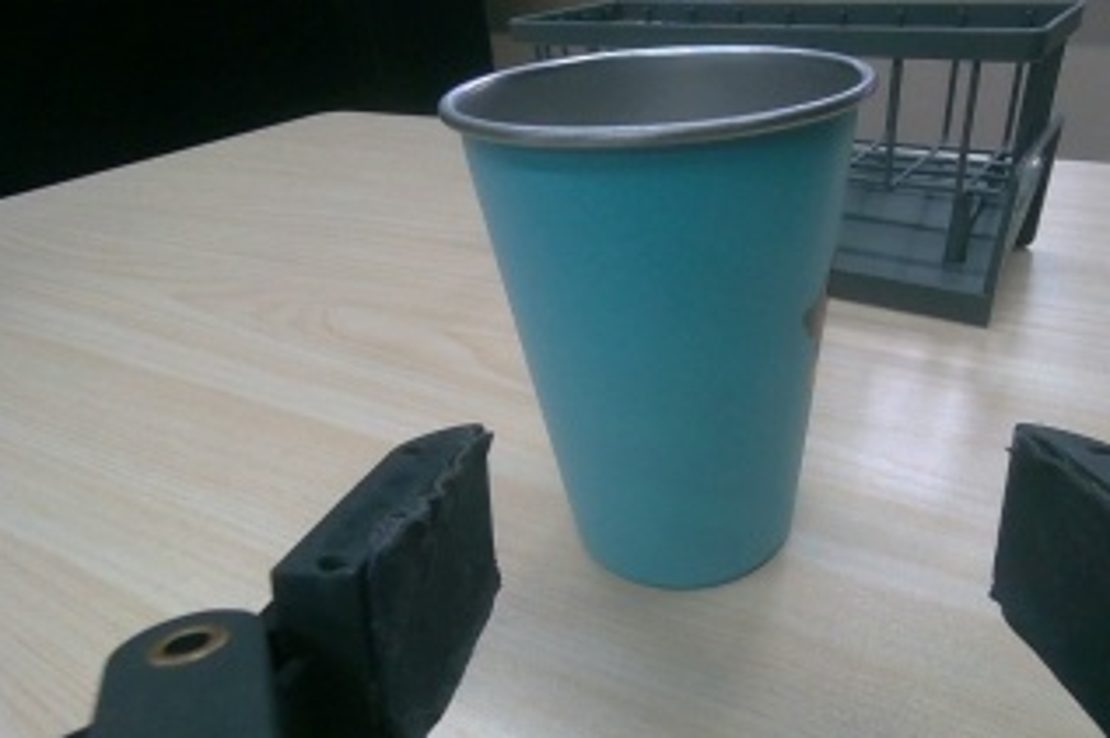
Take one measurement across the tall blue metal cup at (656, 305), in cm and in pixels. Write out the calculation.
Real span ≈ 13.0 cm
Edges: (656, 50), (656, 585)
Span in the image = 585 - 50 = 535 px
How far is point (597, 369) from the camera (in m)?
0.149
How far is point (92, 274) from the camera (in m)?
0.395
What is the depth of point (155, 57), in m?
1.131
